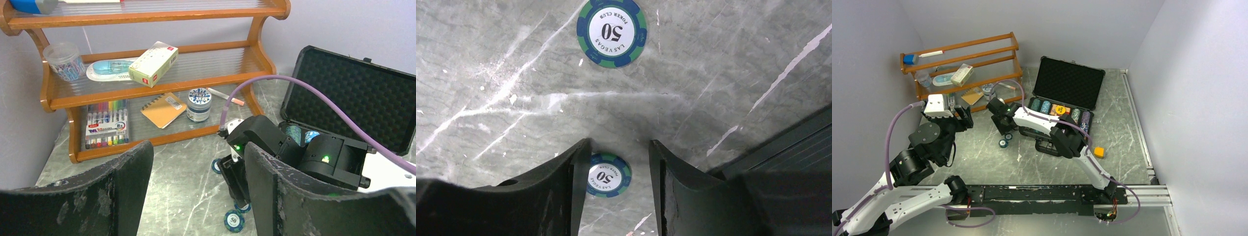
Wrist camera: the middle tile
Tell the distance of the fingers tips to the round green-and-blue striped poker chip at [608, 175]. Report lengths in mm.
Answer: 31 mm
